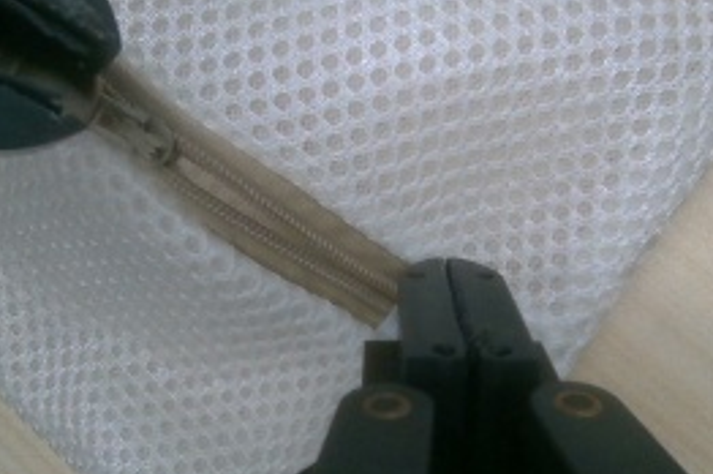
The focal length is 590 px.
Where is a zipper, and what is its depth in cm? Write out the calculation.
Pixel: (249, 205)
Edges: (219, 233), (266, 166)
Span in the image = sqrt((266 - 219)^2 + (233 - 166)^2) = 82 px
Actual span ≈ 1.5 cm
Depth = focal length * actual span / span in the image = 590 * 1.5 / 82 = 10.8 cm
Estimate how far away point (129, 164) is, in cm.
11.0
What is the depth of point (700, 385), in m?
0.11
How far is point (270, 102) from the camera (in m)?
0.11
